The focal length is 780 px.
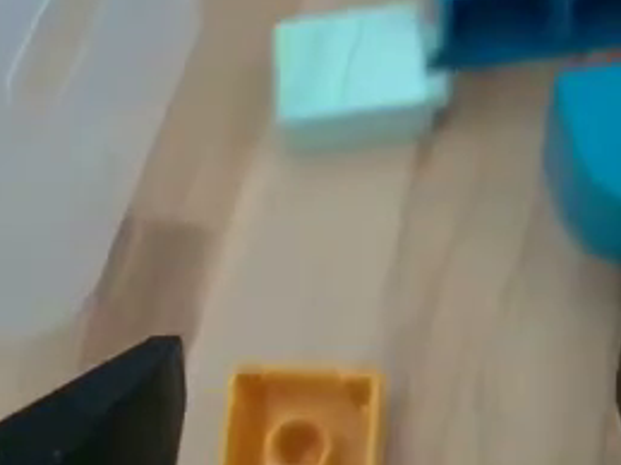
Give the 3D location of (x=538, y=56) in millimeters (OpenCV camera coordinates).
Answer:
(62, -48, 209)

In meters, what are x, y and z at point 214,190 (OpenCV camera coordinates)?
(-0.026, -0.011, 0.212)

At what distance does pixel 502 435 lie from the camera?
173 millimetres

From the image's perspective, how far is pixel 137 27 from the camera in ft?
0.643

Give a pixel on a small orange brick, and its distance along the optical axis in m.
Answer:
(298,442), 0.160 m

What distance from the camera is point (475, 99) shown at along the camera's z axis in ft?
0.688

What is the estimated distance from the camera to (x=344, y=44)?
204mm

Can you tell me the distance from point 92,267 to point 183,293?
25 millimetres

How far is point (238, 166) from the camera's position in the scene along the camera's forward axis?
0.701 feet

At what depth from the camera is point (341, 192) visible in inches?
8.06

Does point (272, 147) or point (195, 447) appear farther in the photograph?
point (272, 147)

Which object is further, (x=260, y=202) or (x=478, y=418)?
(x=260, y=202)

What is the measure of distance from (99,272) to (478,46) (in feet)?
0.386

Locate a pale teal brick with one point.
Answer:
(358, 68)

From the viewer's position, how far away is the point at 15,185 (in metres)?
0.161

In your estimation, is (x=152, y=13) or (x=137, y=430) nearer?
(x=137, y=430)

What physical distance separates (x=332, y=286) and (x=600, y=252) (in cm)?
6.6

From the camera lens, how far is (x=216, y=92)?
22.5cm

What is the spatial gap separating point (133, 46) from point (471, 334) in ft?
0.358
